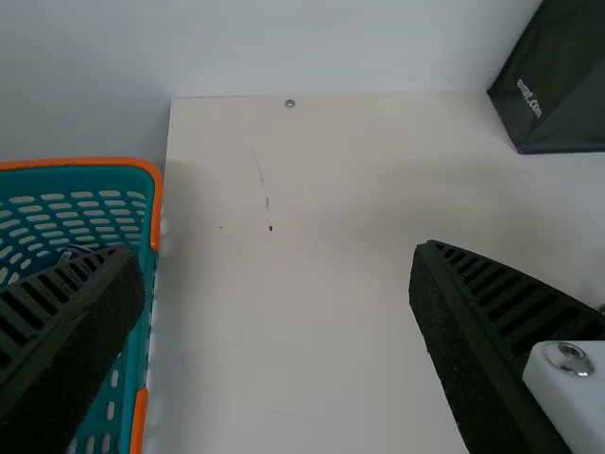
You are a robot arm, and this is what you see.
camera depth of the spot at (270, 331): 374 millimeters
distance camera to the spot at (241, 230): 428 millimeters
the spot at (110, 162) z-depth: 411 millimeters
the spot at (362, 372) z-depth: 361 millimeters
